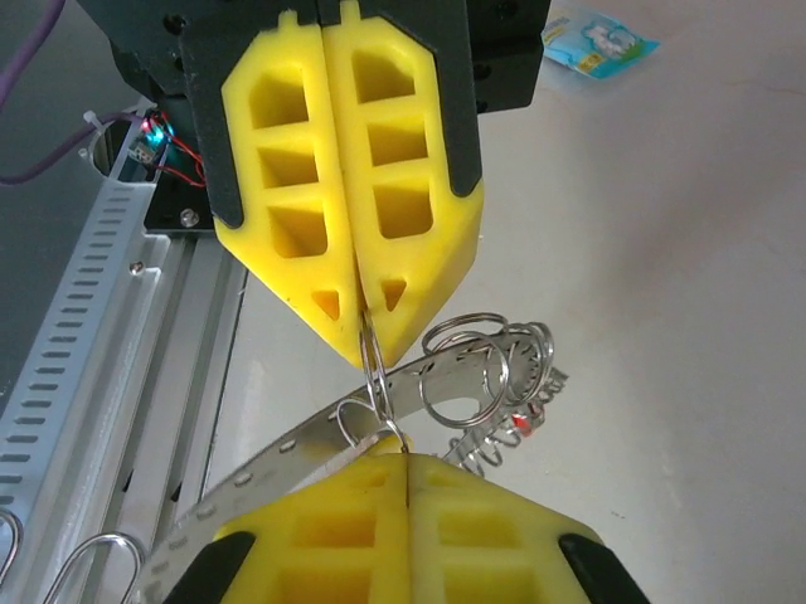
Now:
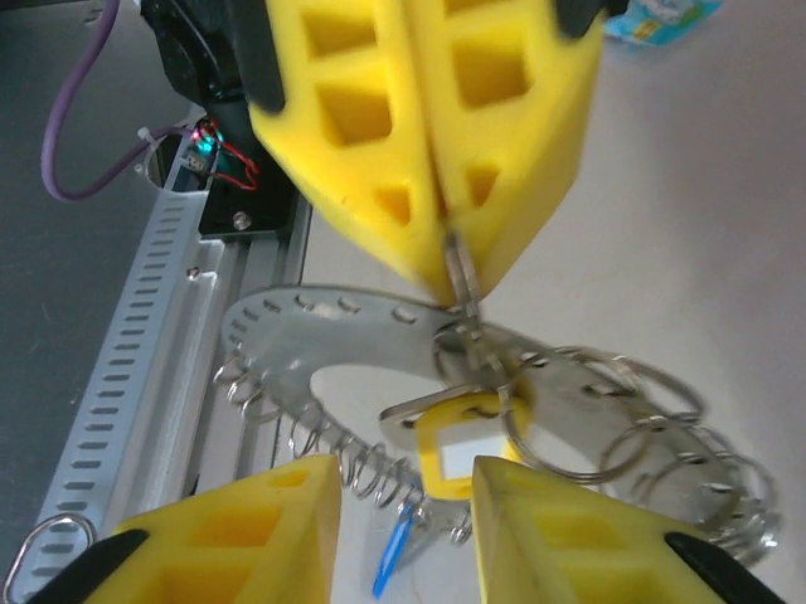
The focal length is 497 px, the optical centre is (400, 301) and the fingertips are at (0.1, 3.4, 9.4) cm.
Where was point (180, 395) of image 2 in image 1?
[117, 392]
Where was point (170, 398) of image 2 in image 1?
[106, 394]
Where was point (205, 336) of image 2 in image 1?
[146, 334]
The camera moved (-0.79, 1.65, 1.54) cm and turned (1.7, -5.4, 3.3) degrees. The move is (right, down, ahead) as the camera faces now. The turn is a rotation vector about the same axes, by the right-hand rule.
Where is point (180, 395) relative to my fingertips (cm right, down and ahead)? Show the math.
In image 1: (117, 392)
Lens distortion: small
With the camera's turn undone = (117, 392) rotated by (-1.7, 5.4, -3.3) degrees = (180, 417)
Parallax in y = 417 - 395 = 22 px
Pixels from centre = 417 - 301 = 116 px
Depth = (focal length * move down - pixels from centre * move ahead) / parallax = (497 * 1.65 - 116 * 1.54) / 22 = (820.05 - 178.64) / 22 = 641.41 / 22 = 29.2 cm
Right of the camera ~ -13.0 cm
Down from the camera ~ 5.6 cm
From the fingertips = (right, down, depth) - fingertips = (-13.0, 5.6, 29.2) - (0.1, 3.4, 9.4) = (-13.1, 2.2, 19.8) cm
Between the fingers? no
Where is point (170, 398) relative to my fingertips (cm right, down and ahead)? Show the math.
In image 1: (106, 394)
Lens distortion: small
With the camera's turn undone = (106, 394) rotated by (-1.7, 5.4, -3.3) degrees = (170, 419)
Parallax in y = 419 - 398 = 21 px
Pixels from centre = 419 - 301 = 118 px
Depth = (focal length * move down - pixels from centre * move ahead) / parallax = (497 * 1.65 - 118 * 1.54) / 21 = (820.05 - 181.72) / 21 = 638.33 / 21 = 30.4 cm
Right of the camera = (x - centre x) * depth / focal length = (170 - 400) * 30.4 / 497 = -14.1 cm
Down from the camera = (y - centre y) * depth / focal length = (398 - 301) * 30.4 / 497 = 5.9 cm
From the fingertips = (right, down, depth) - fingertips = (-14.1, 5.9, 30.4) - (0.1, 3.4, 9.4) = (-14.2, 2.5, 21.0) cm
Between the fingers? no
